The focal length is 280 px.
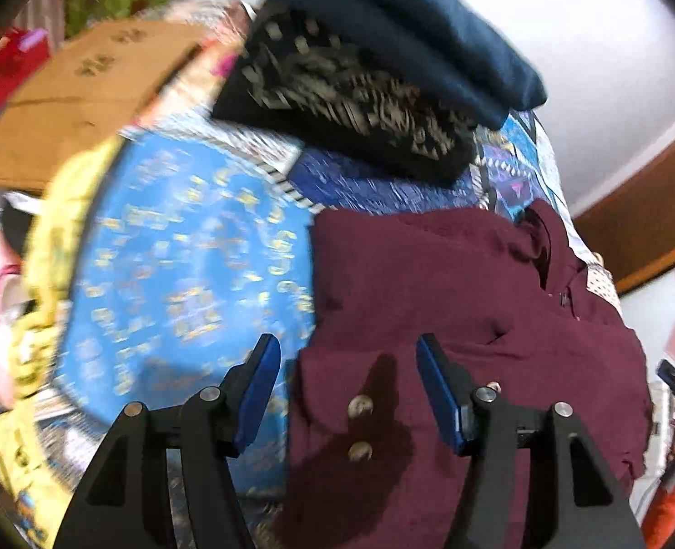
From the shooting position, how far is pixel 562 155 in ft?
4.33

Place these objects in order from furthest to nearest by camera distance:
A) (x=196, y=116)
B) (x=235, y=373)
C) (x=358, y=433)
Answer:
(x=196, y=116) → (x=358, y=433) → (x=235, y=373)

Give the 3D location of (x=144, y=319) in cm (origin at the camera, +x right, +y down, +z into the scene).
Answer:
(-10.8, 2.6, 12.8)

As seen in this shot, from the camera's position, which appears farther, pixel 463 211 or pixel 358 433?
pixel 463 211

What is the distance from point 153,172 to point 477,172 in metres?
0.34

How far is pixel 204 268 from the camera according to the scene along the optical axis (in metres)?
0.14

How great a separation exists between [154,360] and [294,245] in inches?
4.41

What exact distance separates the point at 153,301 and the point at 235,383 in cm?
8.8

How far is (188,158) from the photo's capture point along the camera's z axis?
0.483 ft

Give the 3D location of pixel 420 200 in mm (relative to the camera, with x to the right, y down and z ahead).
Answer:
(77, -70, 248)

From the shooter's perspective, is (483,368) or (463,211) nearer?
(483,368)

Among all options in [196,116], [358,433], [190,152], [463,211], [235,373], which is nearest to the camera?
[235,373]

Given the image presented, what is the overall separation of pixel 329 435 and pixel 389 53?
22.4 centimetres

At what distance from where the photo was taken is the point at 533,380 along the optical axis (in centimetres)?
14.8

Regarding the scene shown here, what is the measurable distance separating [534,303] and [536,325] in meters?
0.03

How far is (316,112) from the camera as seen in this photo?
7.23 inches

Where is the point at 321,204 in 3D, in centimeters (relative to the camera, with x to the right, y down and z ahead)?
(-1.2, -5.2, 20.2)

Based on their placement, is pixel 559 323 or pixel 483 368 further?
pixel 559 323

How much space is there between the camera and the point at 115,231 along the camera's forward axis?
13.1 centimetres

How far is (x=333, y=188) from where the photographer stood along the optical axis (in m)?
0.22

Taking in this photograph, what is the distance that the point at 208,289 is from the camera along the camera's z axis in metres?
0.14

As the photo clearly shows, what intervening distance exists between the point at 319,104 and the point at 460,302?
171 mm

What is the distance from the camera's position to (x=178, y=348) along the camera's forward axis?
0.13 metres
